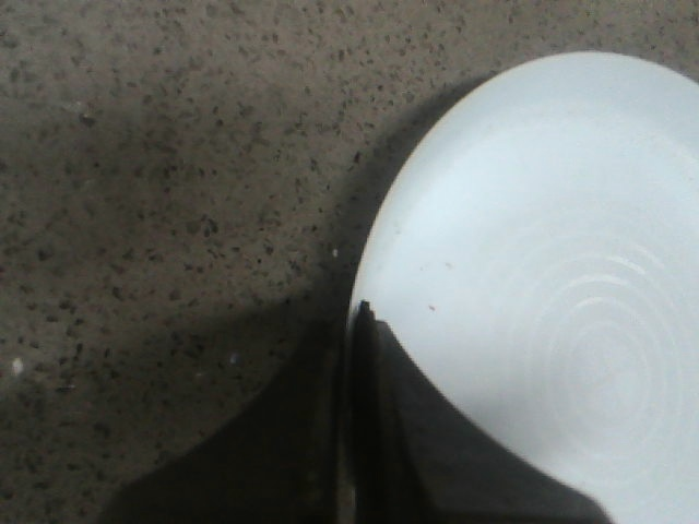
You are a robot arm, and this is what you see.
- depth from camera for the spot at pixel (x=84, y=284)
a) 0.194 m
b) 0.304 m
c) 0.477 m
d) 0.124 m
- d) 0.124 m
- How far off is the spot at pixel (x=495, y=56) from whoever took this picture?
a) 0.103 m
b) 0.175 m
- b) 0.175 m
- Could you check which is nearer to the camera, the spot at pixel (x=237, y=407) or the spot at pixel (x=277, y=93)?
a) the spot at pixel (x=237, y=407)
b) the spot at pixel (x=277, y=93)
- a) the spot at pixel (x=237, y=407)
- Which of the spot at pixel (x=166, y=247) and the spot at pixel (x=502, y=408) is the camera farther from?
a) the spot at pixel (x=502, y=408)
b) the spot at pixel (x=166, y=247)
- a) the spot at pixel (x=502, y=408)
